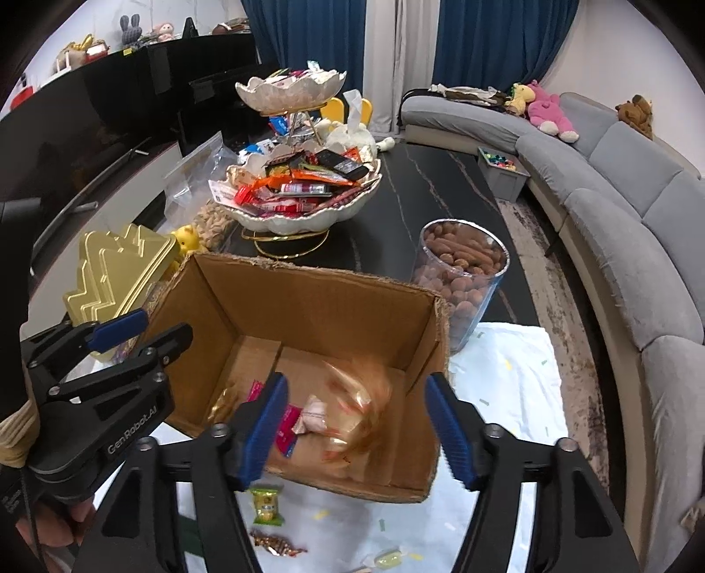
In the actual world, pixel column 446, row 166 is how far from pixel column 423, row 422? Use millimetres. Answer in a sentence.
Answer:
The distance of pixel column 446, row 166 from pixel column 423, row 422 is about 733 millimetres.
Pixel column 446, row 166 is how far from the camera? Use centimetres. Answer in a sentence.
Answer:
Pixel column 446, row 166 sits 68.8 centimetres from the camera.
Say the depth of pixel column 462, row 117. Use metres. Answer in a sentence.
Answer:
Pixel column 462, row 117 has a depth from the camera of 1.256 metres.
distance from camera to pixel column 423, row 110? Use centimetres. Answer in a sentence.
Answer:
Along the camera's viewing axis, pixel column 423, row 110 is 131.2 centimetres out.
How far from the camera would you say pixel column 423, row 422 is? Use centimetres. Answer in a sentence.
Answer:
The camera sees pixel column 423, row 422 at a depth of 18.1 centimetres.
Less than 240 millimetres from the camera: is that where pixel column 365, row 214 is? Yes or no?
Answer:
No
